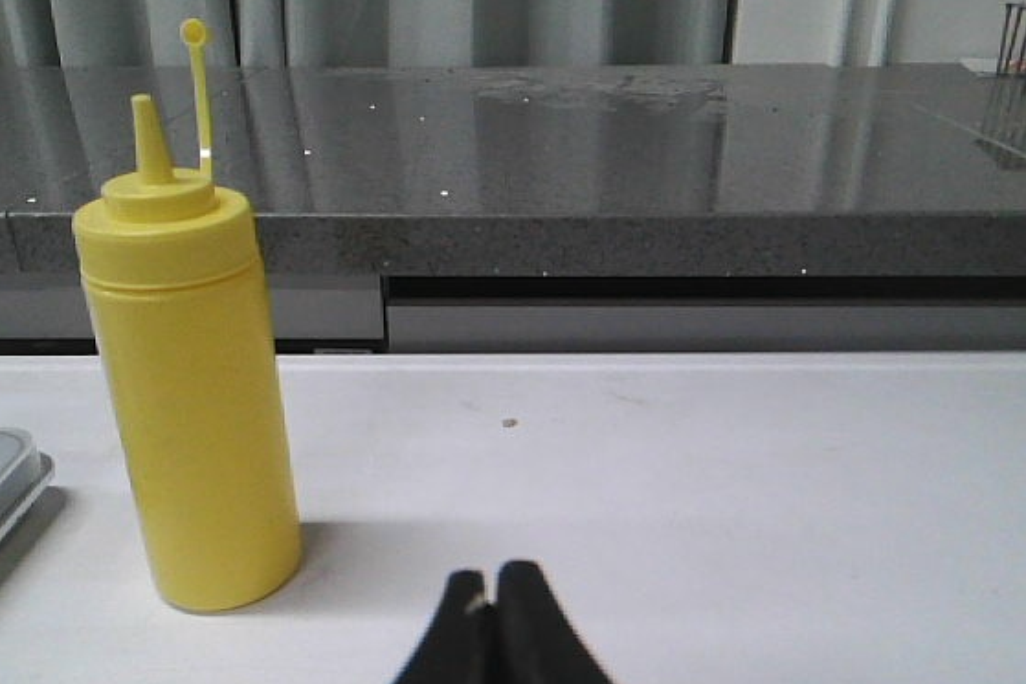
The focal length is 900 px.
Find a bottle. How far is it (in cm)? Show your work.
Location: (171, 263)
Edge pixels: (97, 339), (267, 301)
Size in the image = √((267 - 97)² + (339 - 301)²) = 174 px
Real size ≈ 5.9 cm
Distance = focal length · real size / size in the image = 900 · 5.9 / 174 = 30.5 cm
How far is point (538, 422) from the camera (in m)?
0.513
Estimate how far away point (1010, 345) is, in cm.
59.7
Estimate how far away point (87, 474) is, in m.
0.472
